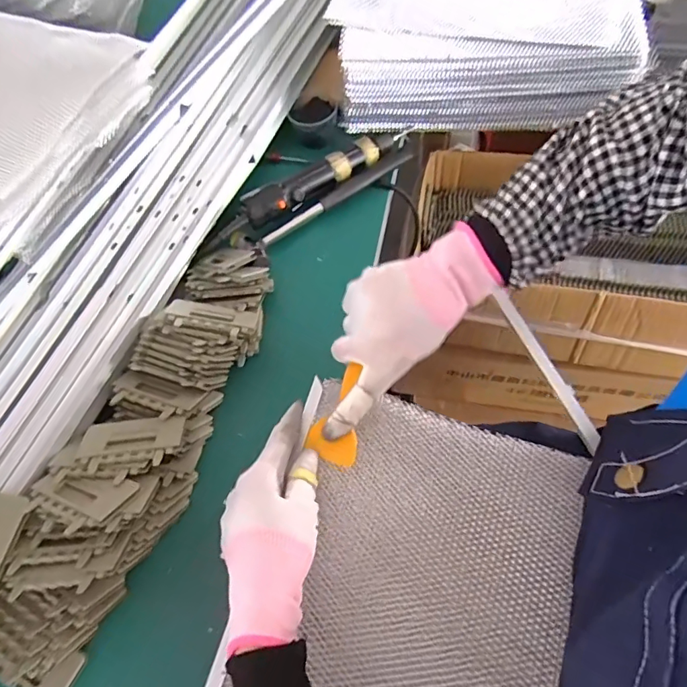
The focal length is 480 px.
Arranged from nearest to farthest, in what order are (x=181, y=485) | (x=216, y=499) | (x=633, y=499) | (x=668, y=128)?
(x=633, y=499)
(x=668, y=128)
(x=181, y=485)
(x=216, y=499)

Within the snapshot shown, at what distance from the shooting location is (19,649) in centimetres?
37.2

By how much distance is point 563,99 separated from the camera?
1.864 ft

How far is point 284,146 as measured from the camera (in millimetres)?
616

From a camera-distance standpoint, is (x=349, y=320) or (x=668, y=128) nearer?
(x=668, y=128)

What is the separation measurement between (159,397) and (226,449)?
0.272 ft

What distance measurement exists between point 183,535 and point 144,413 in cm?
13.1

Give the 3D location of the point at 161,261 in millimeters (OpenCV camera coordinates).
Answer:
(-190, -85, 504)

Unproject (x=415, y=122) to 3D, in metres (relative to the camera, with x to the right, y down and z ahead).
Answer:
(0.091, -0.281, 0.612)

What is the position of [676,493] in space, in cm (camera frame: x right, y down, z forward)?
(15.4, 6.9, 22.3)

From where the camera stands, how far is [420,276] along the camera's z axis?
40.5 cm

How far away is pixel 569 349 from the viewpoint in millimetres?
674

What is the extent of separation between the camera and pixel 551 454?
0.405 m

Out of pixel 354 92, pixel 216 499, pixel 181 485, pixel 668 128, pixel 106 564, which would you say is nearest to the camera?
pixel 668 128

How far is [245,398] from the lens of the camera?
0.494 meters

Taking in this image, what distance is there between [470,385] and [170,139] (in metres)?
0.604

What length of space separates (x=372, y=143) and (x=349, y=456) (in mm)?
384

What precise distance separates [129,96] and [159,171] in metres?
0.076

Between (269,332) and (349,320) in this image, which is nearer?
(349,320)

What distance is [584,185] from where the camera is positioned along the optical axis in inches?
13.66

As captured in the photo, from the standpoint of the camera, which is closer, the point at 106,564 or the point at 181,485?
the point at 106,564

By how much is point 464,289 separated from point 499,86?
0.304 meters

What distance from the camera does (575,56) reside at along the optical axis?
0.519 m
